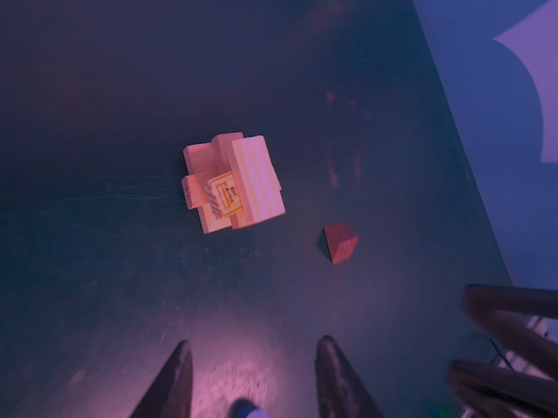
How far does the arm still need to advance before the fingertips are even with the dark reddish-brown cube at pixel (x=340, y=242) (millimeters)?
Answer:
197 millimetres
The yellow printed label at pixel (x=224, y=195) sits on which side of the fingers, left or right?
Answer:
Left
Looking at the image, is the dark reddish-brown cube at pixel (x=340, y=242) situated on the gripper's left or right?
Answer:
Right
